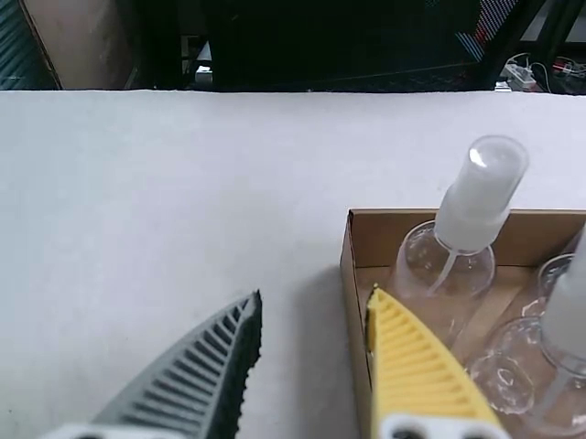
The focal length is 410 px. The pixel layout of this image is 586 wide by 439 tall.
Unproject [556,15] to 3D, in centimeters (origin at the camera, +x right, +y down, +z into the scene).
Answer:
(120.2, -94.6, 188.4)

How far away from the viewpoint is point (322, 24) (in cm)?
57.4

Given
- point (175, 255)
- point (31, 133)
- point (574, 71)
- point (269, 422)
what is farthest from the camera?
point (574, 71)

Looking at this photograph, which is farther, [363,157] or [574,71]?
[574,71]

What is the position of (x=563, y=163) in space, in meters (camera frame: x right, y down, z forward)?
(0.243, -0.052, 0.373)

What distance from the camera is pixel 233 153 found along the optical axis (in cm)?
37.7

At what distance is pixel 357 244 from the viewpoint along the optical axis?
280 mm

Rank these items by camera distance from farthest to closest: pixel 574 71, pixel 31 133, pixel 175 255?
1. pixel 574 71
2. pixel 31 133
3. pixel 175 255

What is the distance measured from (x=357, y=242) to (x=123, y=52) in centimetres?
143.5

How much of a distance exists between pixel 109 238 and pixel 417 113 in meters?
0.314

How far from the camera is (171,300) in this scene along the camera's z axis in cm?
26.8

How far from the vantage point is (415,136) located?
397 mm

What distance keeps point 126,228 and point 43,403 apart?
129 millimetres

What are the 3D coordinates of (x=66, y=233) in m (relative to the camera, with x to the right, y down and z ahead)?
(-0.169, 0.009, 0.308)

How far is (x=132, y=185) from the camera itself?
0.345 meters

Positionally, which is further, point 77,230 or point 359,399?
point 77,230

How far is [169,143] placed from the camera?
386 mm

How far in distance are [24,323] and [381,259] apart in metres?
0.234

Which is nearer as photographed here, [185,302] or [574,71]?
[185,302]

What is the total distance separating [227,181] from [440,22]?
0.425 meters

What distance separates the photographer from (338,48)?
0.608 metres

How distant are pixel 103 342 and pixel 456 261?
0.204 metres

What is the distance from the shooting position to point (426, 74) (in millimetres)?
662
